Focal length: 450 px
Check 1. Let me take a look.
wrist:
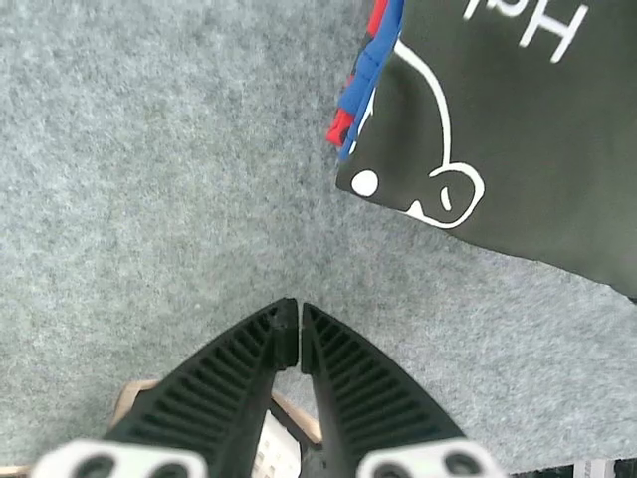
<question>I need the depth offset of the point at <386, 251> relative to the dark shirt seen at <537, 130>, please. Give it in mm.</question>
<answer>71 millimeters</answer>
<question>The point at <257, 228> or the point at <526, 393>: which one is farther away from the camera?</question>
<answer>The point at <526, 393></answer>
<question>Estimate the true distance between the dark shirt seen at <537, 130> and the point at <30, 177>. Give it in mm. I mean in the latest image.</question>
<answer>228 millimeters</answer>
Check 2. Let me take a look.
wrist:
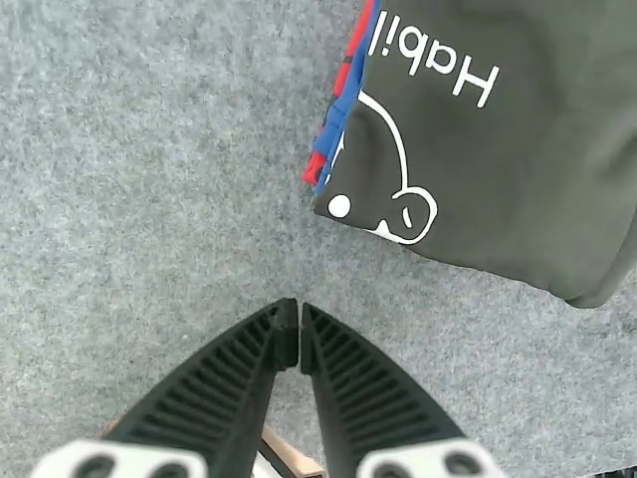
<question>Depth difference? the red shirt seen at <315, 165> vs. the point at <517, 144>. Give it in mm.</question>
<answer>33 millimeters</answer>
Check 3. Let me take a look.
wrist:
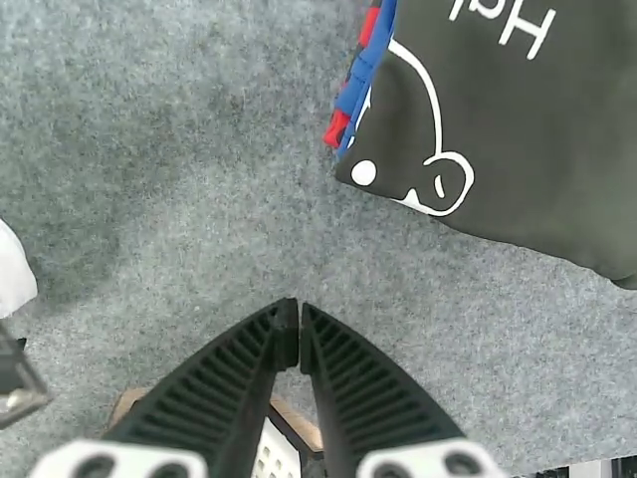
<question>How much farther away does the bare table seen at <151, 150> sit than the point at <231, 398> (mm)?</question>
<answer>133 millimeters</answer>
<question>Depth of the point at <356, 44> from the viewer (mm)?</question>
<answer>222 millimeters</answer>
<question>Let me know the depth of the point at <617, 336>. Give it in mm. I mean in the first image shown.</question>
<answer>259 millimeters</answer>
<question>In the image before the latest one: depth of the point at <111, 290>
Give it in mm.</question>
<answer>249 millimeters</answer>
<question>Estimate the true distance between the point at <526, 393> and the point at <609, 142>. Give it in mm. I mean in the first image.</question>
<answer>165 millimeters</answer>
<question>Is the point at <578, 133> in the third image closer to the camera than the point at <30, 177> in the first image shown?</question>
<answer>Yes</answer>
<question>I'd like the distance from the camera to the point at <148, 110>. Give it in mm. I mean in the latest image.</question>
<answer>221 millimeters</answer>
